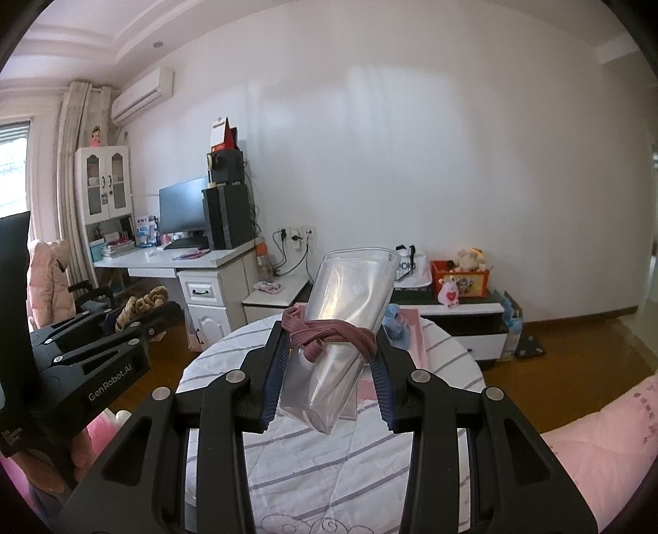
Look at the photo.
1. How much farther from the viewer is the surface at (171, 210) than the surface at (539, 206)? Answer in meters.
0.53
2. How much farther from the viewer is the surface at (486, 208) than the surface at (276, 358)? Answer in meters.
1.43
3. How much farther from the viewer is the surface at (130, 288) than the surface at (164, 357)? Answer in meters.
0.44
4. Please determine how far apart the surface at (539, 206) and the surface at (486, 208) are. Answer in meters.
0.51
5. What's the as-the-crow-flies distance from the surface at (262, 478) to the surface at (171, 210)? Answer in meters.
2.26
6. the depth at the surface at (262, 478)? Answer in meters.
0.22
